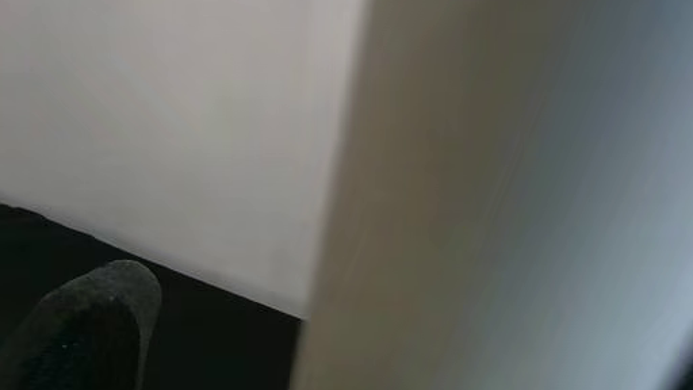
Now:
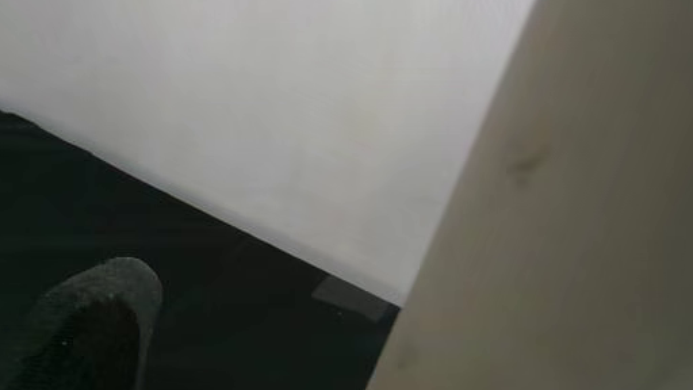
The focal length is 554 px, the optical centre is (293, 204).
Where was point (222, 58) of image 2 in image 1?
[201, 139]
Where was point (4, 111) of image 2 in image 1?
[13, 206]
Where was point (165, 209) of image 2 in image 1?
[165, 281]
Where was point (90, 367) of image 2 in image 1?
on the gripper
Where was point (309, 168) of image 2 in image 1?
[290, 229]
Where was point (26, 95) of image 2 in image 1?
[31, 189]
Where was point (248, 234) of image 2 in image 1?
[243, 296]
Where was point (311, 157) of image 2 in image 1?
[291, 219]
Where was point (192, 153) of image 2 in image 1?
[185, 227]
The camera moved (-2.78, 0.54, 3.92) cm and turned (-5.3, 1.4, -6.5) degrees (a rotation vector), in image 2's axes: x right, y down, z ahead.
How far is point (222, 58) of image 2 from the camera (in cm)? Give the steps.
Same point in image 1: (201, 139)
Lens distortion: small
With the camera's turn undone = (201, 139) rotated by (5.3, -1.4, 6.5) degrees = (197, 75)
Parallax in x = 197 - 222 = -25 px
Pixels from centre = 197 - 293 = -96 px
Depth = (focal length * move right - pixels from centre * move ahead) / parallax = (554 * (-2.78) - (-96) * 3.92) / (-25) = (-1540.12 - (-376.32)) / (-25) = -1163.8 / (-25) = 46.6 cm
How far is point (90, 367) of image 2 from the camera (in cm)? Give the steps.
Same point in image 1: it moves with the camera, so can't triangulate
Depth: about 7.3 cm
